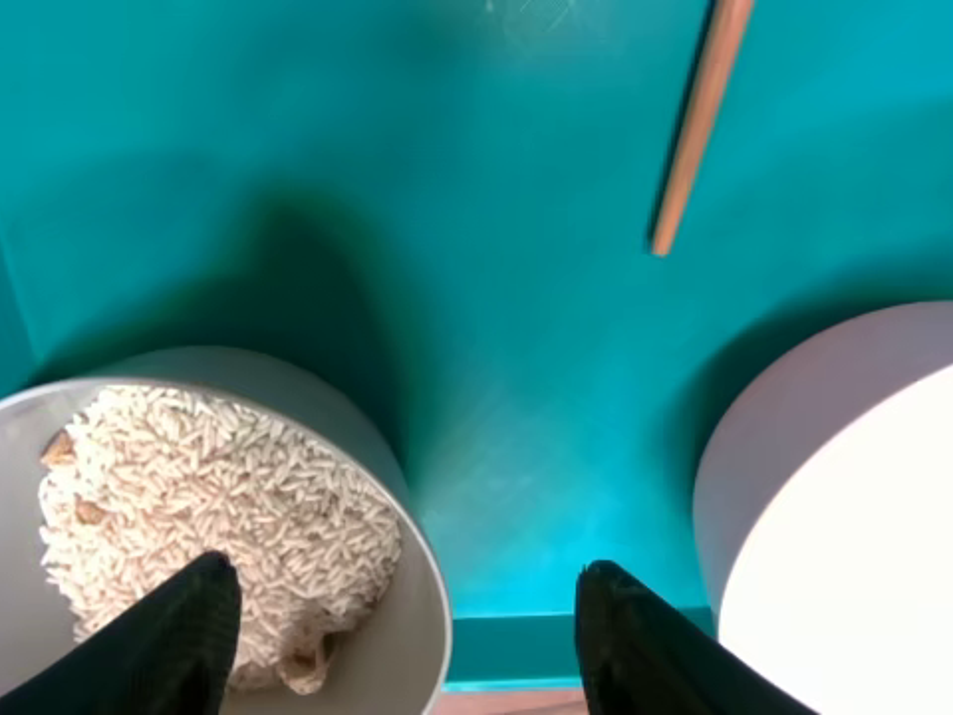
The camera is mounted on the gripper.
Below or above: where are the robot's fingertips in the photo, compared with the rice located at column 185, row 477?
below
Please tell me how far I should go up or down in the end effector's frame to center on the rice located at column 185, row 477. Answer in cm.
down: 3.0
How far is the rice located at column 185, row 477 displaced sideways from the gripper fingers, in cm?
left: 5.8
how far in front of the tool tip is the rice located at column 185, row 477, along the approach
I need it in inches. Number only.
2.6
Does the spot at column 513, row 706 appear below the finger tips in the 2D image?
yes
